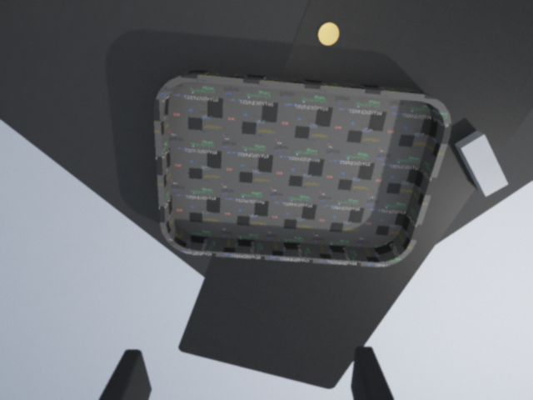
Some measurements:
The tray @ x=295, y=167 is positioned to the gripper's right.
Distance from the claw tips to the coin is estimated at 34.4 cm.
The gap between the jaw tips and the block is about 40.5 cm.
